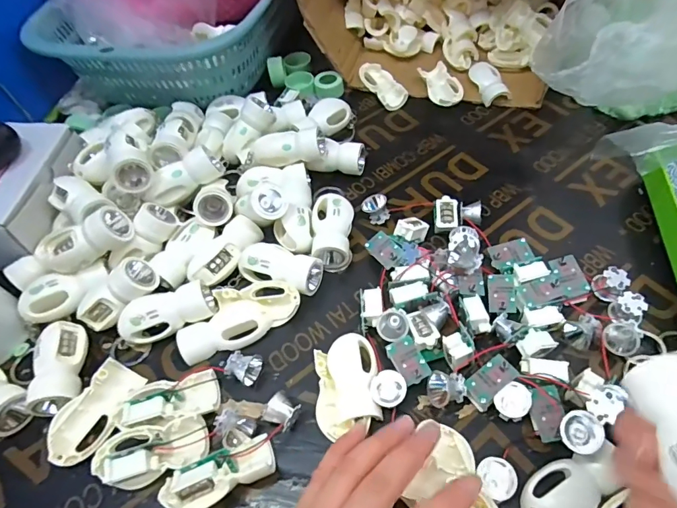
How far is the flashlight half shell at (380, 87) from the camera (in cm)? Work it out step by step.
Edge pixels: (363, 63), (402, 106)
Actual size ~ 6.5 cm
Size in the image = sqrt((402 - 363)**2 + (106 - 63)**2) = 58 px
Focal length ~ 440 px
Distance = focal length * actual size / size in the image = 440 * 6.5 / 58 = 49.3 cm
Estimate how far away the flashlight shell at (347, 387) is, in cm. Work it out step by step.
Edge pixels: (337, 337), (346, 433)
Actual size ~ 6.6 cm
Size in the image = sqrt((346 - 337)**2 + (433 - 337)**2) = 96 px
Distance = focal length * actual size / size in the image = 440 * 6.6 / 96 = 30.2 cm
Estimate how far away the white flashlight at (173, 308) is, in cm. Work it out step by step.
Edge pixels: (117, 329), (214, 297)
Actual size ~ 7.5 cm
Size in the image = sqrt((214 - 117)**2 + (329 - 297)**2) = 102 px
Distance = focal length * actual size / size in the image = 440 * 7.5 / 102 = 32.4 cm
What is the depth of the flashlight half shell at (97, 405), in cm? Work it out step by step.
Edge pixels: (131, 369), (49, 462)
Actual size ~ 8.3 cm
Size in the image = sqrt((131 - 49)**2 + (462 - 369)**2) = 124 px
Distance = focal length * actual size / size in the image = 440 * 8.3 / 124 = 29.5 cm
